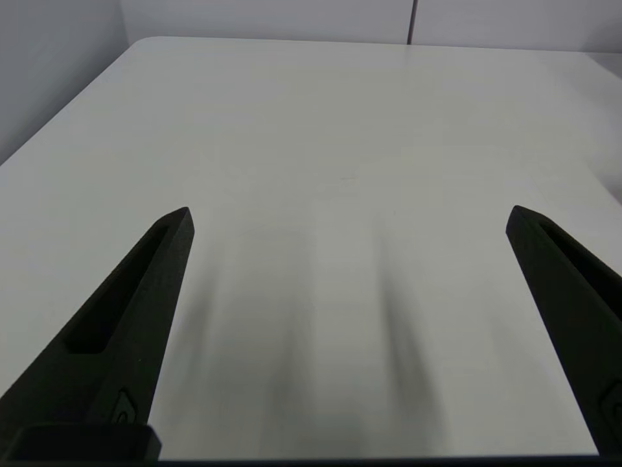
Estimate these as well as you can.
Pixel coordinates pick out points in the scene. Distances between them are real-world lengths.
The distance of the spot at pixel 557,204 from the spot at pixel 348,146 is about seventeen centimetres.
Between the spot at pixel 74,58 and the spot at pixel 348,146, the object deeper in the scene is the spot at pixel 74,58.
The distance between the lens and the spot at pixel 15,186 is thirty-two centimetres.
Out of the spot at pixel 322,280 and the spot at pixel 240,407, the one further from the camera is the spot at pixel 322,280.
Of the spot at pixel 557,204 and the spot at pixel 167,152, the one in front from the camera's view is the spot at pixel 557,204.
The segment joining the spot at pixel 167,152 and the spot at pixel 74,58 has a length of twenty-two centimetres.
